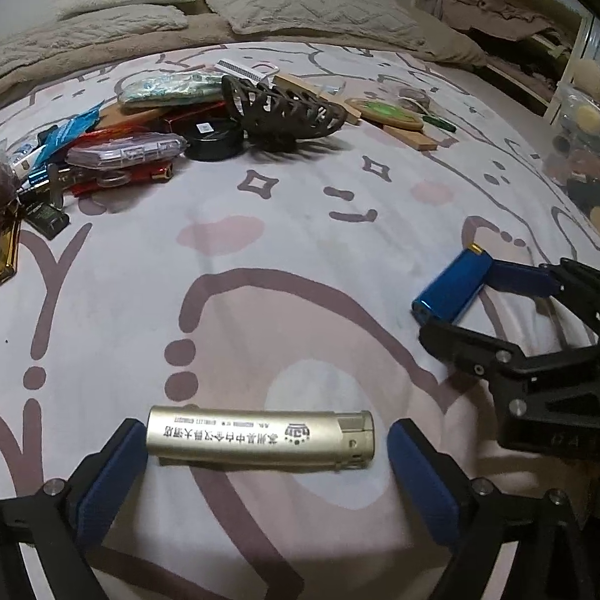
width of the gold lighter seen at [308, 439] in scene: 0.8 inches.
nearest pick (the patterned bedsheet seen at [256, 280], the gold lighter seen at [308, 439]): The gold lighter.
